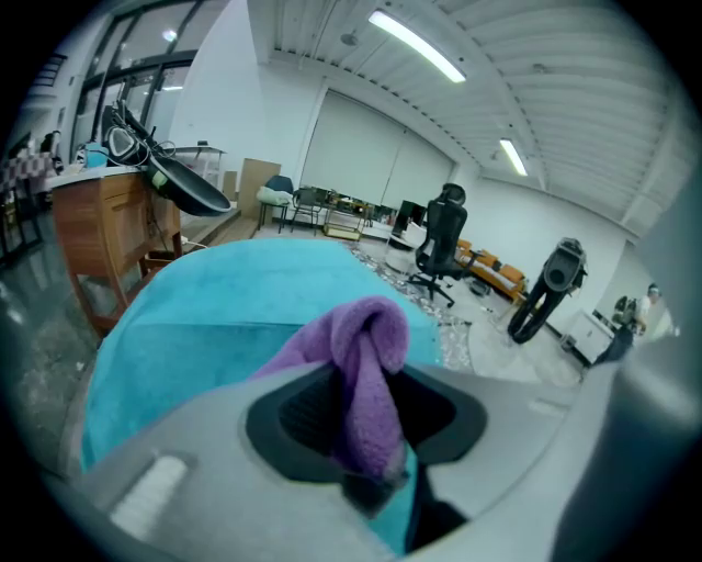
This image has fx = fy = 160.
Estimate the camera's range to the spot at (217, 181). Use a full sentence. -> Looking through the camera, the spot at (217, 181) is about 1.87 m away.
Which is farther away in this picture, the cloth seen at (366, 372) or the spot at (450, 302)? Use a full sentence. -> Between the cloth seen at (366, 372) and the spot at (450, 302), the greater distance from the camera belongs to the spot at (450, 302).
which one closer to camera, the spot at (246, 360) or the spot at (470, 175)? Use a full sentence. -> In the depth comparison of the spot at (246, 360) and the spot at (470, 175), the closer one is the spot at (246, 360).
Is the spot at (459, 161) or the spot at (347, 271) the nearer one? Use a full sentence. -> Of the spot at (459, 161) and the spot at (347, 271), nearest the camera position is the spot at (347, 271).
Give me the range from the camera to the spot at (436, 167). Use a full sentence. -> From the lens, the spot at (436, 167) is about 3.43 m away.
Please compute the straight-line distance between the cloth seen at (366, 372) and the spot at (217, 181). Use a full sentence. -> Going straight from the cloth seen at (366, 372) to the spot at (217, 181) covers 3.19 m.
What is the true 3D distance from the spot at (436, 167) to the spot at (450, 302)? Use a full sentence. -> Taking depth into account, the spot at (436, 167) and the spot at (450, 302) are 3.54 m apart.
